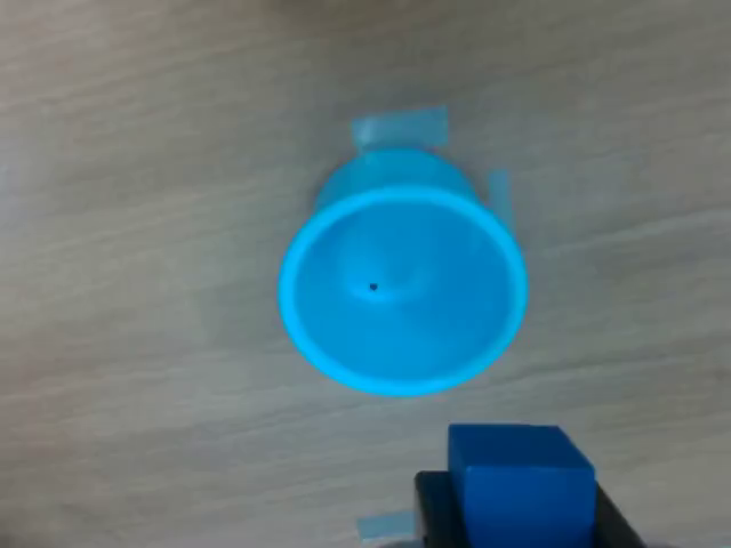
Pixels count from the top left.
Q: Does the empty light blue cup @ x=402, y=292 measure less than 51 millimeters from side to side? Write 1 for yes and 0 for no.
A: 0
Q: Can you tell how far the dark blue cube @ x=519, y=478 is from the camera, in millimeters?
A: 133
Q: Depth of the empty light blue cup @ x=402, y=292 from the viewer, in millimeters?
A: 353
